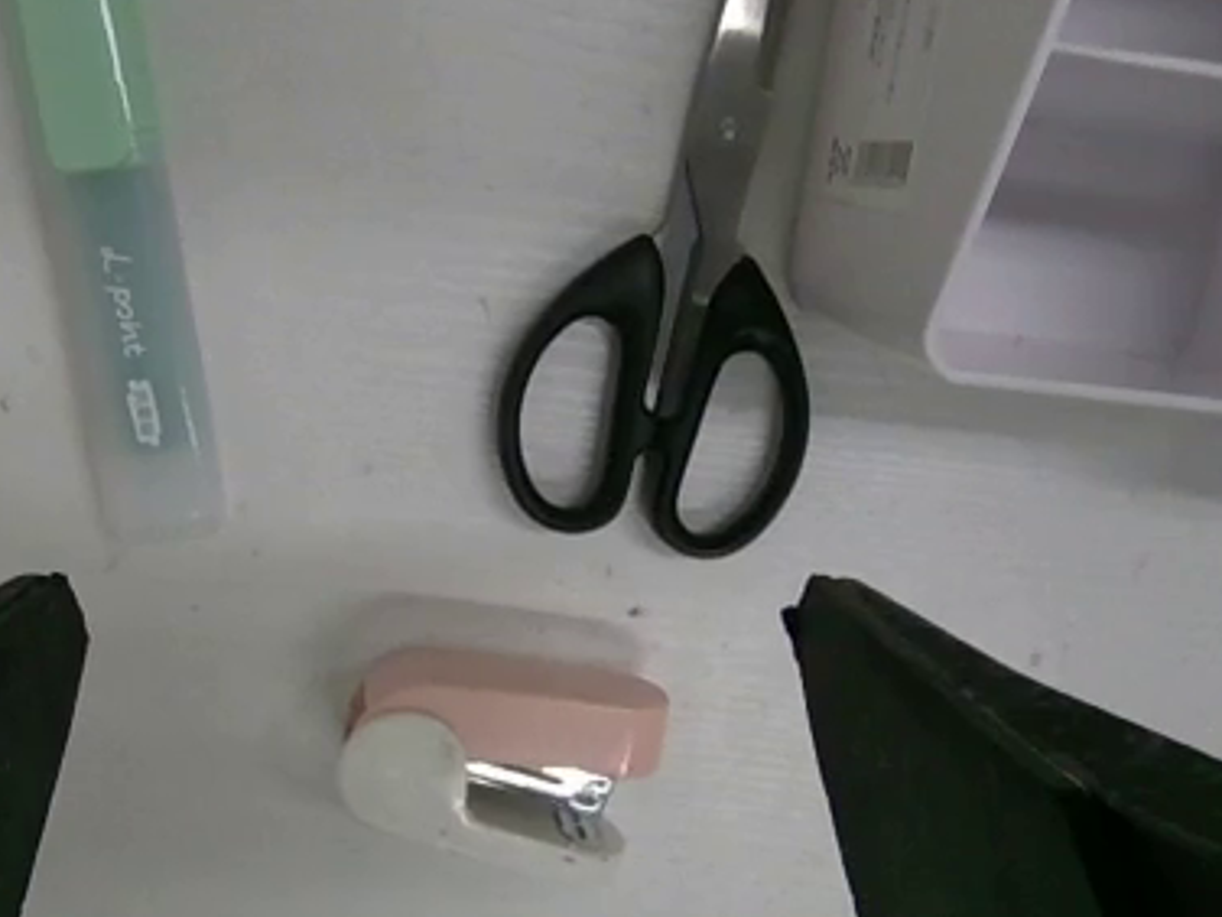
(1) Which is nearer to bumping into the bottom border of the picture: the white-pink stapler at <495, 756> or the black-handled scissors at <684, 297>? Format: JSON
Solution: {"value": "the white-pink stapler"}
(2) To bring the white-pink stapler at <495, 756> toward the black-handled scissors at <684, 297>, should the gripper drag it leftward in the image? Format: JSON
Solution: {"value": "no"}
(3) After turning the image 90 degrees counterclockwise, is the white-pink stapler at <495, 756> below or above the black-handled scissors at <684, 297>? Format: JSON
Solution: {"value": "below"}
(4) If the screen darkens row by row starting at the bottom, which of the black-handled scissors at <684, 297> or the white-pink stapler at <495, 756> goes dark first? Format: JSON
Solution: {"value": "the white-pink stapler"}
